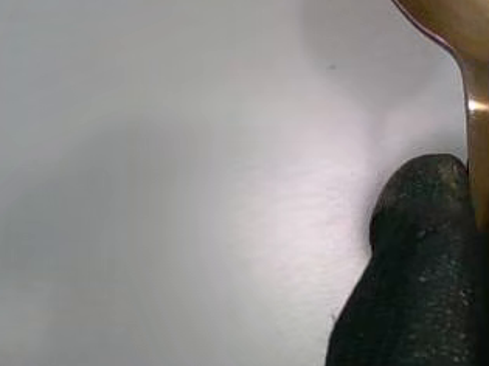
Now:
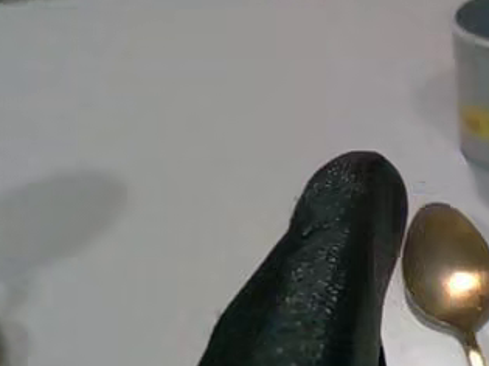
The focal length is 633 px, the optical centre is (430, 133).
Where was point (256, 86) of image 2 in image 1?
out of view
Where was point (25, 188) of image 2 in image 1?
out of view
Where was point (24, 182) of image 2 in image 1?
out of view
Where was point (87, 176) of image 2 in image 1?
out of view
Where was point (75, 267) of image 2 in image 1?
out of view
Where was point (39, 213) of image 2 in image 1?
out of view
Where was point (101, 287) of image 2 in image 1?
out of view
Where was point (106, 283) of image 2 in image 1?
out of view
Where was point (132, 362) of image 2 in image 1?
out of view
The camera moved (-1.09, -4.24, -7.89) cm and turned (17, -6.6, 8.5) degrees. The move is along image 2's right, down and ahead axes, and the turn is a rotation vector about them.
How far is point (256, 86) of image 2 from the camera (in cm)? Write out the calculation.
Same point in image 1: out of view, so can't triangulate
Estimated depth ≈ 45.2 cm
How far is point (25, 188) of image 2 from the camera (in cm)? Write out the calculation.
Same point in image 1: out of view, so can't triangulate
Estimated depth ≈ 36.6 cm
